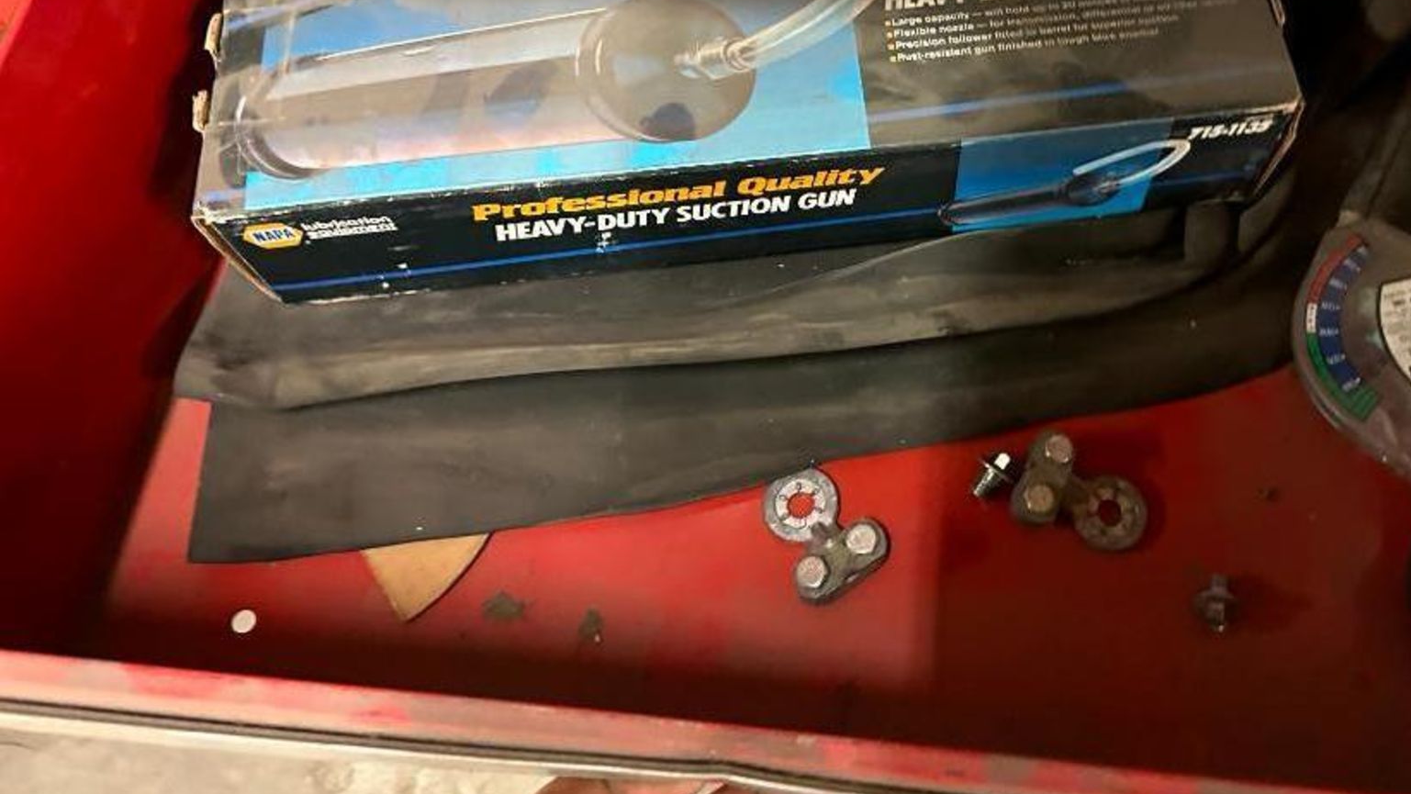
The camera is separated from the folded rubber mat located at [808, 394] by 704 mm.
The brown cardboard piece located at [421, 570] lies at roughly 675 mm from the camera.
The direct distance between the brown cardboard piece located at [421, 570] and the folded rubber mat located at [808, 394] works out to 168 mm.
